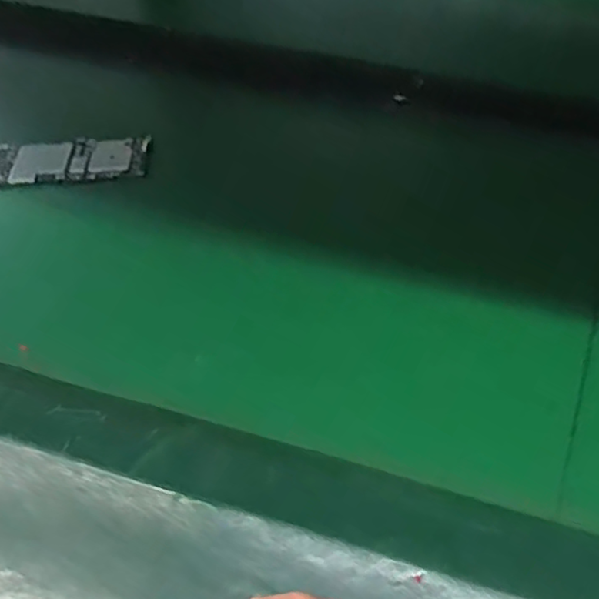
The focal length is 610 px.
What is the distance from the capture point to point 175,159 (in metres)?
0.737

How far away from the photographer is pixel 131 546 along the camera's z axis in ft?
0.952

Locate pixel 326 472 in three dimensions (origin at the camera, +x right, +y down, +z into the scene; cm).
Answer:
(1.3, 8.5, 28.9)

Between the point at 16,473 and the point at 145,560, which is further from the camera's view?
the point at 16,473

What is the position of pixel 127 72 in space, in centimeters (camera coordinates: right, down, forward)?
(-17.2, -22.8, 71.7)

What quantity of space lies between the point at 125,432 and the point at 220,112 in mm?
481

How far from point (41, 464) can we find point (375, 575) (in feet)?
0.592

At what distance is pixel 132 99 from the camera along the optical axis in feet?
2.390

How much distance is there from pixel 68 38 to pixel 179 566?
0.560 meters

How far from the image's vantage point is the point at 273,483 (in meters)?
0.289

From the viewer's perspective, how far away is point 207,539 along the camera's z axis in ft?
0.932

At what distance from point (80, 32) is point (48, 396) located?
17.97 inches

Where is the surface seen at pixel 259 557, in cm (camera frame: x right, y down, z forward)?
(-1.9, 12.2, 27.5)

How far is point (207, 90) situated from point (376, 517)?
0.562 meters

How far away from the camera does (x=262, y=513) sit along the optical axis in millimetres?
284

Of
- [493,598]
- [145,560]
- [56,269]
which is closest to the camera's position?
[493,598]

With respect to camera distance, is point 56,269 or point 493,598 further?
point 56,269

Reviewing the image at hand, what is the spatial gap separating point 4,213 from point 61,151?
2.57 inches

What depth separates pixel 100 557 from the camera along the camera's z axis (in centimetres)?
29.0

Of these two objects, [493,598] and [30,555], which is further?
[30,555]

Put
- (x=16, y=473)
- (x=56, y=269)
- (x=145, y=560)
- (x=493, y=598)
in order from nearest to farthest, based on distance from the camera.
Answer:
(x=493, y=598) < (x=145, y=560) < (x=16, y=473) < (x=56, y=269)

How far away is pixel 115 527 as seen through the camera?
0.296m

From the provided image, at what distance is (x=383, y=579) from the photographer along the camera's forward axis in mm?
256
